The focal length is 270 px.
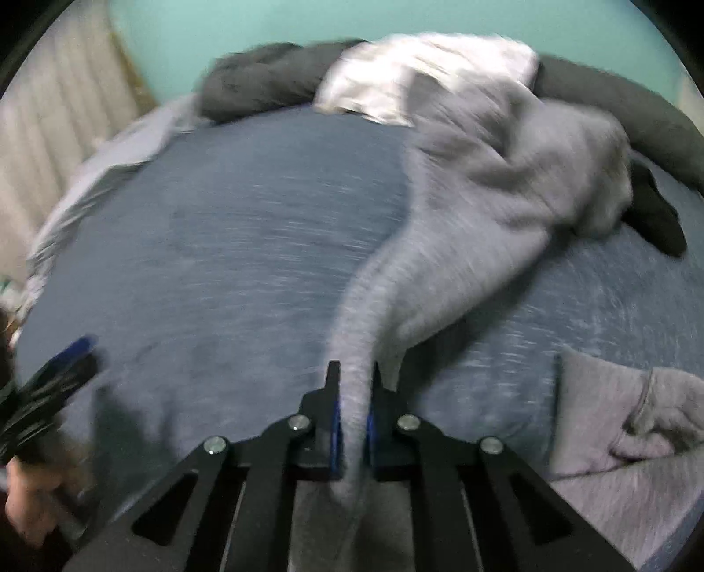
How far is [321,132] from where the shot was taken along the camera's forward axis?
43.8 centimetres

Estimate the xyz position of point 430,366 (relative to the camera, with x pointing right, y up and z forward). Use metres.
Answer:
(0.052, -0.043, 0.170)

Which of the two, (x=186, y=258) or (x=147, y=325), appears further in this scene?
(x=186, y=258)

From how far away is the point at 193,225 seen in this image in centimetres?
32.9

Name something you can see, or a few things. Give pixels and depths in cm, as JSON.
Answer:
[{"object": "light grey garment", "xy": [493, 193], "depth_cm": 17.0}, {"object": "blue bedspread", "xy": [229, 247], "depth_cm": 27.9}]

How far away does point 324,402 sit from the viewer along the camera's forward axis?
0.300 ft

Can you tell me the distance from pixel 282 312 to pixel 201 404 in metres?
0.106

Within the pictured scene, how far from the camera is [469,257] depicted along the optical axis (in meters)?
0.147

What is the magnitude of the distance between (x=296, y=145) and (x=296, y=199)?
7.60 inches

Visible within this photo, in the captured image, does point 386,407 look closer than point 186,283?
Yes

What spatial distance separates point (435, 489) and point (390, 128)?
0.501 metres

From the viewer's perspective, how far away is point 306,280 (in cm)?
22.9

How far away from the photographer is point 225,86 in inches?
23.29

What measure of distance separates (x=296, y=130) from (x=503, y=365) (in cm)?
55.7

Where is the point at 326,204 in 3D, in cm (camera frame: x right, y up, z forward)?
(-2.8, 10.9, 28.8)

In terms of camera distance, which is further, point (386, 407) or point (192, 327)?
point (192, 327)

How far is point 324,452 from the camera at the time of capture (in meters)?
0.071

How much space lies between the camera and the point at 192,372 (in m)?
0.203
